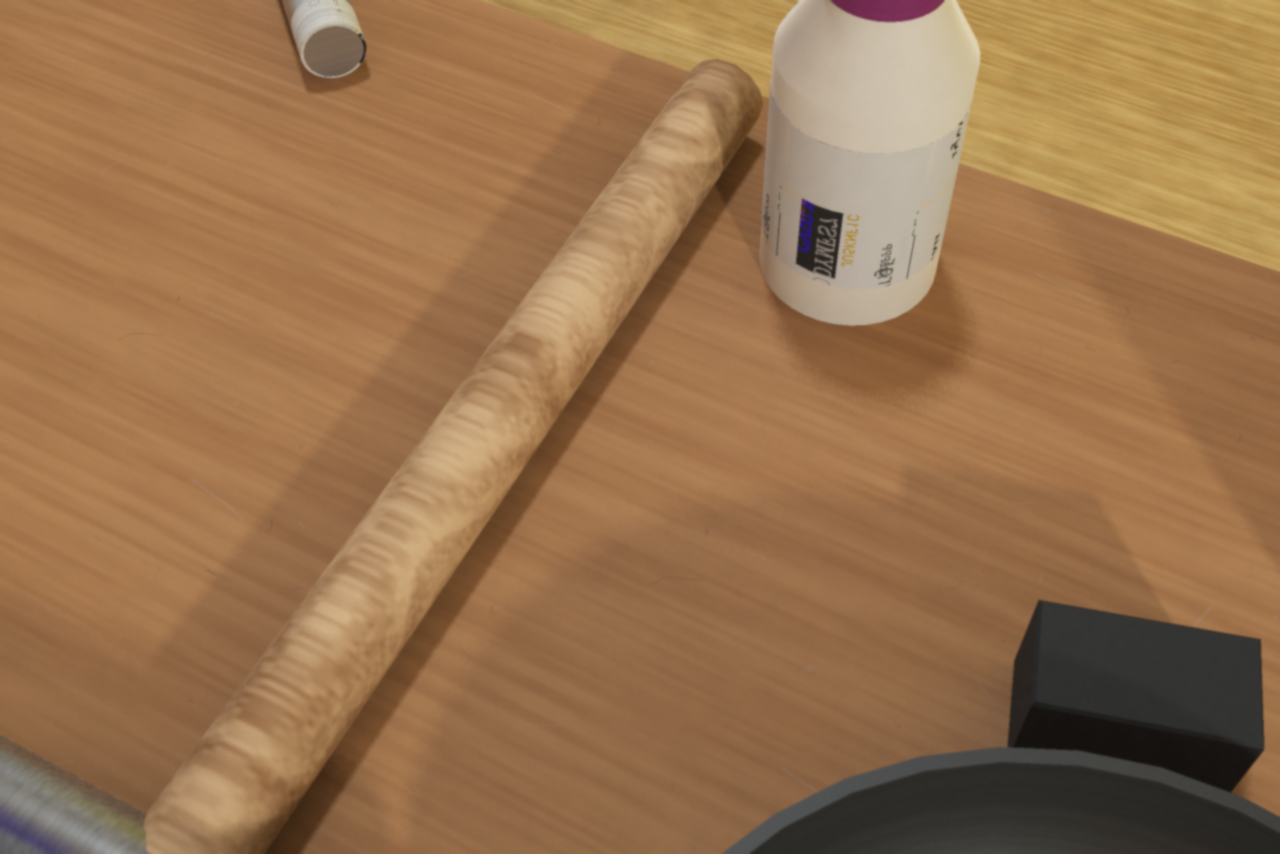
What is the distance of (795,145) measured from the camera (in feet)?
1.182

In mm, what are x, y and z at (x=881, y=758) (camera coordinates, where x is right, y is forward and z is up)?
(54, 326, -74)

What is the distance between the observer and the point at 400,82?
0.465m

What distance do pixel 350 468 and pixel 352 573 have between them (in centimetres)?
5.4

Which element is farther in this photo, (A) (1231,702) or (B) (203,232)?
(B) (203,232)

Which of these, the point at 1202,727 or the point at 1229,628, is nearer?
the point at 1202,727

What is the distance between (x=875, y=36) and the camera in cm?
33.4

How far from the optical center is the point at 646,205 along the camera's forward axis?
396mm

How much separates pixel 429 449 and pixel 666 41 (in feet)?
4.684

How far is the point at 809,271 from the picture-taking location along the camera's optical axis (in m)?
0.389

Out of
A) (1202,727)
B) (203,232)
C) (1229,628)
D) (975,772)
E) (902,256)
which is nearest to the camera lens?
(975,772)

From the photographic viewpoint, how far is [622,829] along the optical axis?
0.318 metres

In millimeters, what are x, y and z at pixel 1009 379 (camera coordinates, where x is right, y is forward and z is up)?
(99, 389, 13)

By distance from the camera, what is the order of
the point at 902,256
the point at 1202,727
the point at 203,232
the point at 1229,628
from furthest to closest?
the point at 203,232 > the point at 902,256 > the point at 1229,628 > the point at 1202,727

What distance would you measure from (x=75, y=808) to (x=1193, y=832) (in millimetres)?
221

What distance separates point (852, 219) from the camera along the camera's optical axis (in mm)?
369

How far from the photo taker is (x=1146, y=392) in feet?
1.265

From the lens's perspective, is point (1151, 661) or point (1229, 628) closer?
point (1151, 661)

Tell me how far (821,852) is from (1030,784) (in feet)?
0.138

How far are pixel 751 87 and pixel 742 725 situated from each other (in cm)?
19.5

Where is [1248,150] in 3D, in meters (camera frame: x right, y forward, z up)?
(0.658, 1.571, 0.299)

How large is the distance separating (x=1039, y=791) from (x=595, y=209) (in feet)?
0.644

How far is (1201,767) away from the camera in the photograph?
1.004ft
